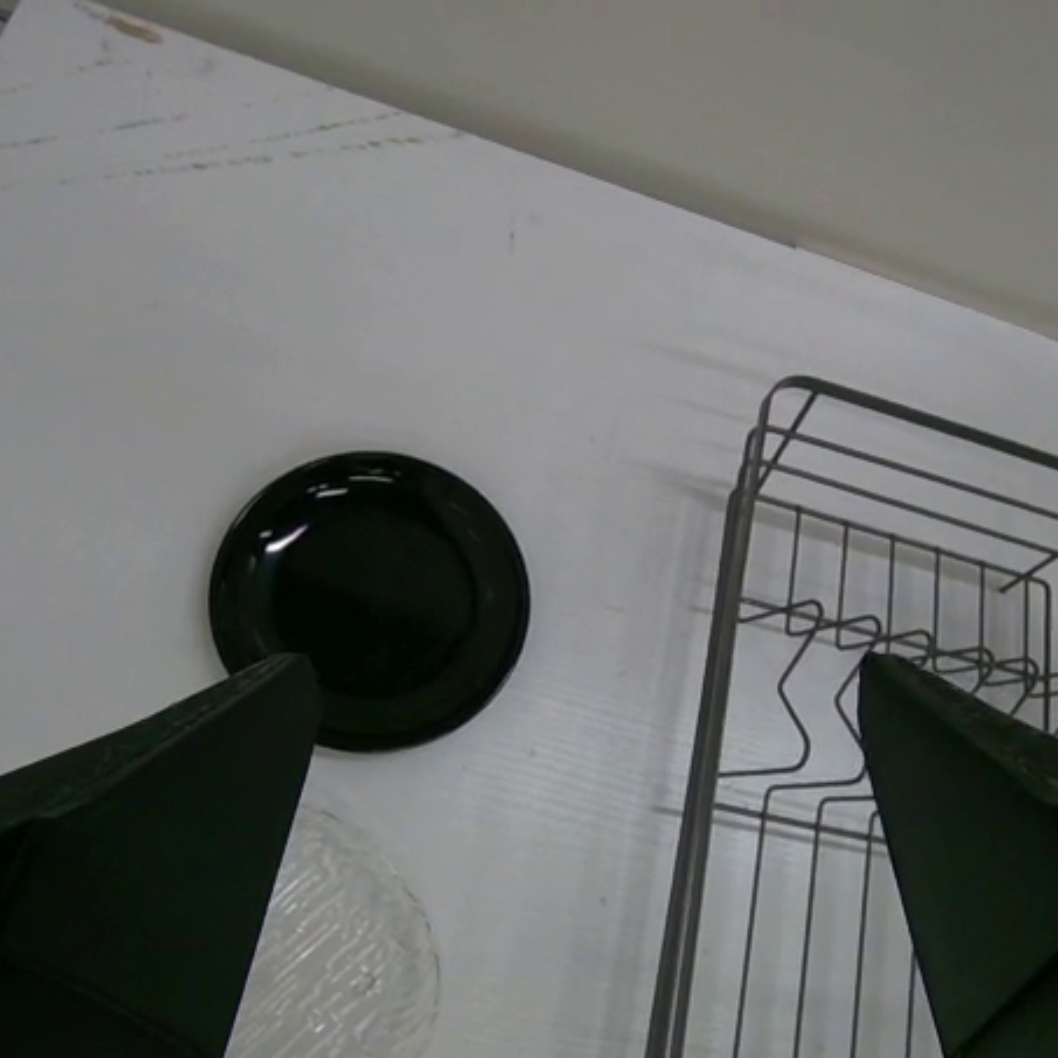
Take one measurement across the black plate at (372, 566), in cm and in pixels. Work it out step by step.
Physical span ≈ 14.8 cm
Edge pixels: (253, 501), (494, 693)
Span in pixels = √((494 − 253)² + (693 − 501)²) = 308 px
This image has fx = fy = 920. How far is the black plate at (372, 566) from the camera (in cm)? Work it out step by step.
Depth = focal length × physical span / span in pixels = 920 × 14.8 / 308 = 44.2 cm
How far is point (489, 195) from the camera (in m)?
0.546
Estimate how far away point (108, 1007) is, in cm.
9.1
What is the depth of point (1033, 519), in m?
0.587
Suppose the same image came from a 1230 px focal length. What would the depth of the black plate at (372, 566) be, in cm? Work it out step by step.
Depth = focal length × physical span / span in pixels = 1230 × 14.8 / 308 = 59.1 cm
